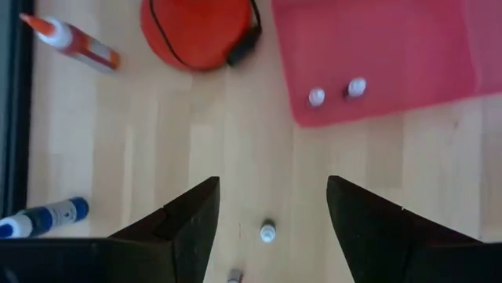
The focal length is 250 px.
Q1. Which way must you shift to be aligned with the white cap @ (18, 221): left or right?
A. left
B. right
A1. A.

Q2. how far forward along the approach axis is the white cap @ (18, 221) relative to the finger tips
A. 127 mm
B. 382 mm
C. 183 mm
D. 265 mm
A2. A.

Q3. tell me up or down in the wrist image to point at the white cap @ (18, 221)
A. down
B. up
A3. A.

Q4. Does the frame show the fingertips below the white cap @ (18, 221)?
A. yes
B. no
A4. B.

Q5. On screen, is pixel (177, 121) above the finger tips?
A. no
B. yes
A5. B.

